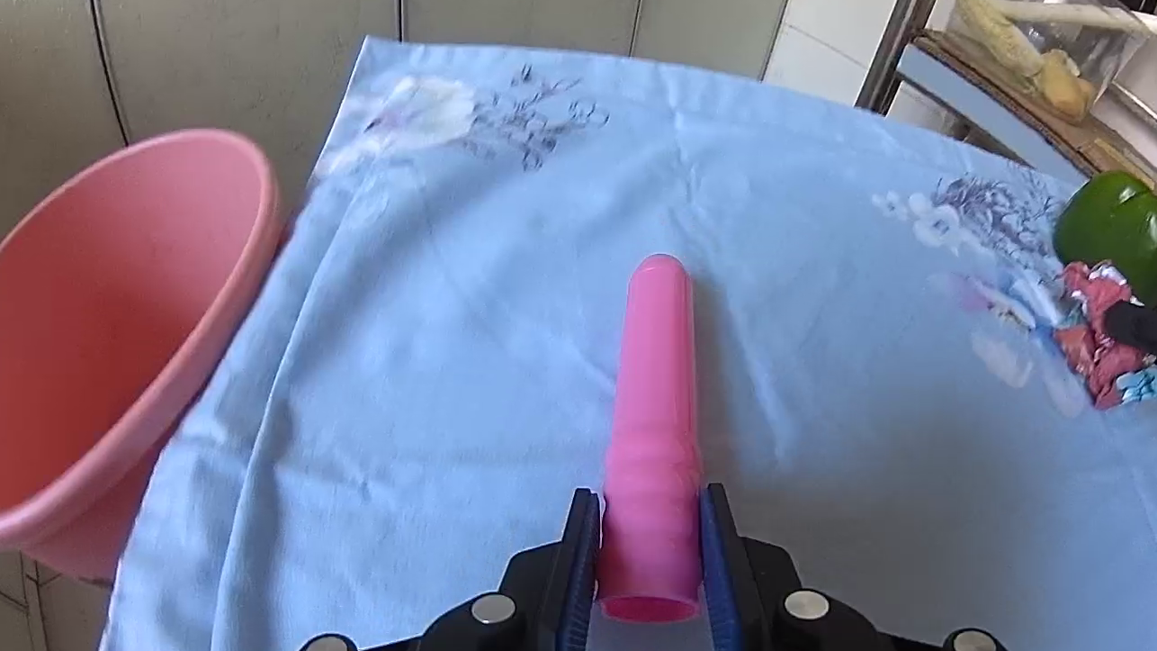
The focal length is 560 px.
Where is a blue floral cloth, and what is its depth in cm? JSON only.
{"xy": [475, 311], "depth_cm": 17.3}
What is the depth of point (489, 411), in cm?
15.2
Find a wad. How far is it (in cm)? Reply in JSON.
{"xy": [1096, 330], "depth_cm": 20.4}
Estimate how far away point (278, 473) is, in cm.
12.3
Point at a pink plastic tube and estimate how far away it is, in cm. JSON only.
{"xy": [655, 401], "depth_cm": 13.4}
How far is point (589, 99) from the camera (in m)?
0.26
